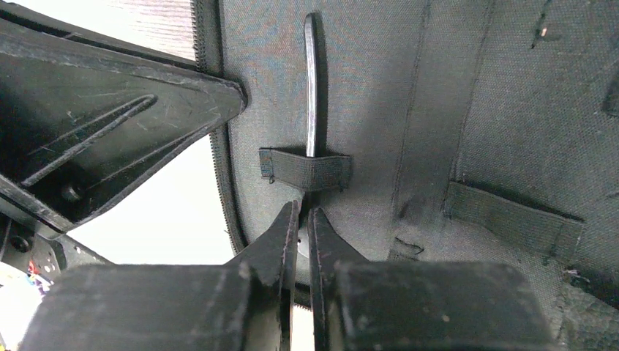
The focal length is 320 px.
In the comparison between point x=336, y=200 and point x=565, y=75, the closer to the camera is point x=565, y=75.
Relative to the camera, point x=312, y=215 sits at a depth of 13 centimeters.
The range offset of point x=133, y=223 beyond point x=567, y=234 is 17 centimeters.
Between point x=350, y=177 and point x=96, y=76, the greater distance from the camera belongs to point x=350, y=177.
